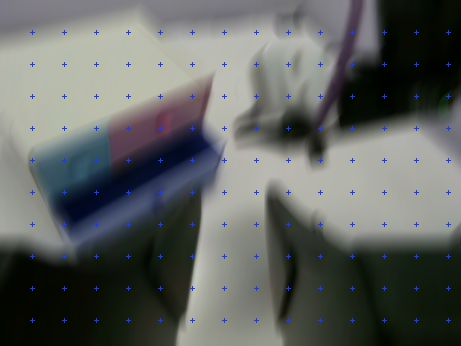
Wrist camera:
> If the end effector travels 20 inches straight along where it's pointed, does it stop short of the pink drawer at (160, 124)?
No
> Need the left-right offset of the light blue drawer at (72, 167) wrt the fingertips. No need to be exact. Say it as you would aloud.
Seven inches left
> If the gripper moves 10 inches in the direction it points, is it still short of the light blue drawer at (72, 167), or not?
No
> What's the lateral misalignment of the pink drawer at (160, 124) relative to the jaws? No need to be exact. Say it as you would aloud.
Four inches left
